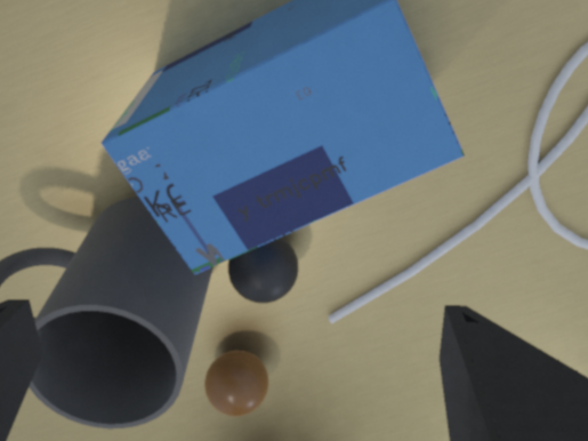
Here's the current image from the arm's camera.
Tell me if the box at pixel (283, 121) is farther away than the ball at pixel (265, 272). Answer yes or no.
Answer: No.
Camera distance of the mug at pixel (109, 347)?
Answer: 38 cm.
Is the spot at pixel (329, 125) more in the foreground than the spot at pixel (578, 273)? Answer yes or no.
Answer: Yes.
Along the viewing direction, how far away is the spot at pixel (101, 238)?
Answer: 36 cm.
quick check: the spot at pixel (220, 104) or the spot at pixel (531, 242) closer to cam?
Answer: The spot at pixel (220, 104).
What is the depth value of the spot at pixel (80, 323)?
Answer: 38 cm.
